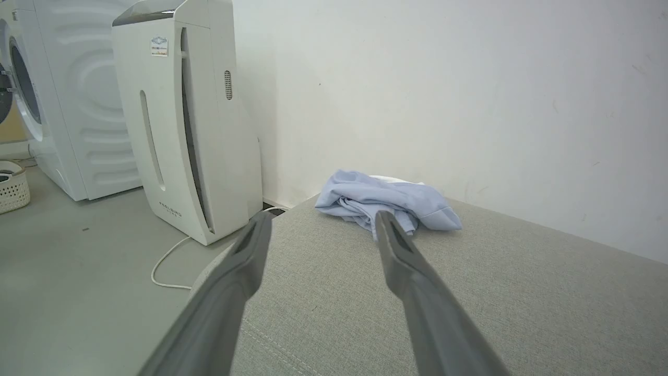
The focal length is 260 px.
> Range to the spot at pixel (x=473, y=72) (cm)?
62.5
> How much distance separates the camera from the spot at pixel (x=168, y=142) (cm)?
77.0
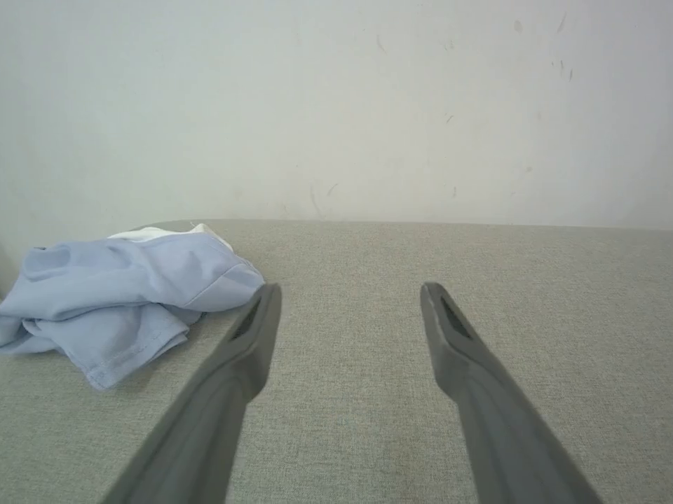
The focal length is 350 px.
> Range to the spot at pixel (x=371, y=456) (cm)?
21.8
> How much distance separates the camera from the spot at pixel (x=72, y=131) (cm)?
64.2
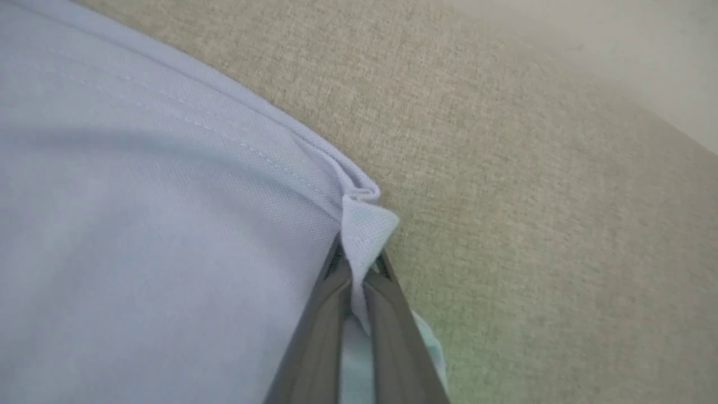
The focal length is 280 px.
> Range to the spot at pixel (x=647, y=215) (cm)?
14.2
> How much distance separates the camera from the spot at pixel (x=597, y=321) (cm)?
12.2
